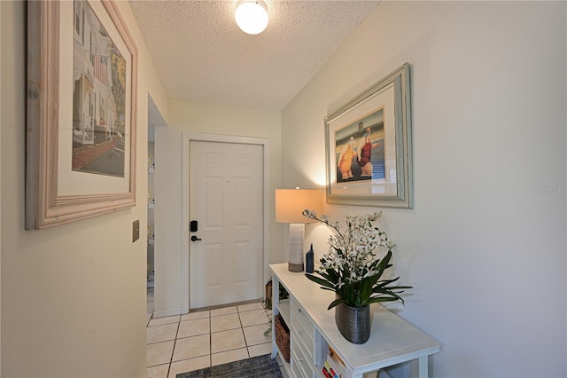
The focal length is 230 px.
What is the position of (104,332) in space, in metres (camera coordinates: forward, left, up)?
(1.00, 0.78, -0.62)

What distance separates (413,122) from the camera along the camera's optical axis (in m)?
1.10

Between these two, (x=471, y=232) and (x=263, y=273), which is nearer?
(x=471, y=232)

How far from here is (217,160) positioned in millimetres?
2777

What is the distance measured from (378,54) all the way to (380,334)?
1.44 meters

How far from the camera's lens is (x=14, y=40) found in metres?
0.53

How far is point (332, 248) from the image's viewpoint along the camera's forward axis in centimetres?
113

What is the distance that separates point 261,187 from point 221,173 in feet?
1.74

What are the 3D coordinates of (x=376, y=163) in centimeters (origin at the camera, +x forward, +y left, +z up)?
(130, -52, 14)

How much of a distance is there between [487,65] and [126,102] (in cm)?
157

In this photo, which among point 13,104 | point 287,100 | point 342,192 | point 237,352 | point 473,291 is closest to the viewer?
point 13,104

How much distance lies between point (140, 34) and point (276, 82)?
44.4 inches

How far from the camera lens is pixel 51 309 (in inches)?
26.2

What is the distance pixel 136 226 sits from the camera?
141 cm

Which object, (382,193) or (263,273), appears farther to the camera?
(263,273)

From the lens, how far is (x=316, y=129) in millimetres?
2025

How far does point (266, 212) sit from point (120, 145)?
6.41 ft

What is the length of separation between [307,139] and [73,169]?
1.78m

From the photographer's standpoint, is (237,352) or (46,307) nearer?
(46,307)

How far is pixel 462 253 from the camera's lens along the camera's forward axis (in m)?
0.89

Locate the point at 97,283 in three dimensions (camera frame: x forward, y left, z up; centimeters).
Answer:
(94, 76, -39)

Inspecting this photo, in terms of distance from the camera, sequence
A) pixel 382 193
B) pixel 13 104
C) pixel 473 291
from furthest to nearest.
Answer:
pixel 382 193 > pixel 473 291 > pixel 13 104

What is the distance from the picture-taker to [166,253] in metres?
2.54
